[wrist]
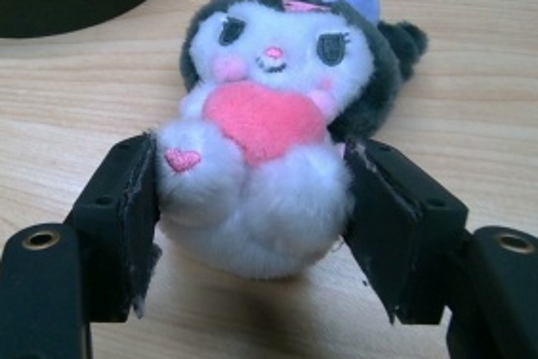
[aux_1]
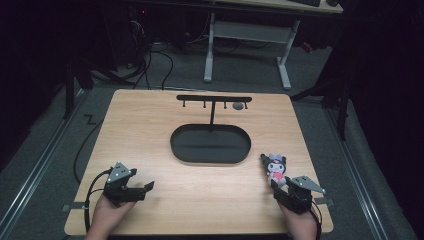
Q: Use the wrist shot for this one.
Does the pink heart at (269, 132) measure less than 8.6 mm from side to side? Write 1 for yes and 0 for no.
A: 0
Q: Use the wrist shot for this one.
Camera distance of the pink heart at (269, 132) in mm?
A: ~91 mm.
